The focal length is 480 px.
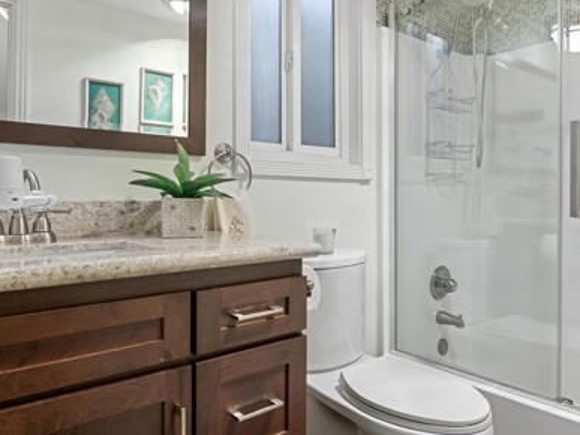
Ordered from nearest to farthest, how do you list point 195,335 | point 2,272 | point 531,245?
point 2,272
point 195,335
point 531,245

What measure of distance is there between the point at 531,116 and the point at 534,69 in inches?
7.2

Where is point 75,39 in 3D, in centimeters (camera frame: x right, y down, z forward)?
(-60, -50, 139)

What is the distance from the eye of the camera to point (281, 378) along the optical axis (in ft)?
3.45

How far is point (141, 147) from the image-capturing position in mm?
1483

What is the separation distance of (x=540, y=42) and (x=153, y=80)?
1.46 metres

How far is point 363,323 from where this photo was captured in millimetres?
1834

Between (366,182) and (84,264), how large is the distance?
1545 mm

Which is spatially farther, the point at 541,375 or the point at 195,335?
the point at 541,375

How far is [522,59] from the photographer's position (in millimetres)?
1901

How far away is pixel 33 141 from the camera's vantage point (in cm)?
131

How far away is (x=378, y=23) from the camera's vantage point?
2.18 metres

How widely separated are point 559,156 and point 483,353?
855 mm

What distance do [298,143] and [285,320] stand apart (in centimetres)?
109

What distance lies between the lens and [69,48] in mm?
1378

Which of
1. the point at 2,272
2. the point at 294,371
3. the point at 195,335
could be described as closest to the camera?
the point at 2,272

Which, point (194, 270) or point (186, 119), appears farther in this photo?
point (186, 119)

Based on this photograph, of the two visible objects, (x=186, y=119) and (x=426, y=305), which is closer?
(x=186, y=119)

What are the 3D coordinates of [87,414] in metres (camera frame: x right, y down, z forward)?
(-0.33, 0.32, 0.80)

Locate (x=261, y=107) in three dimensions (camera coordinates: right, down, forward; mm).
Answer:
(-111, -443, 1935)

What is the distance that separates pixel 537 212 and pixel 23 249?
1761 millimetres

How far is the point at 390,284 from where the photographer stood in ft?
7.30

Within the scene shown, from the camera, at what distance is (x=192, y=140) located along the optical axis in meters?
1.58
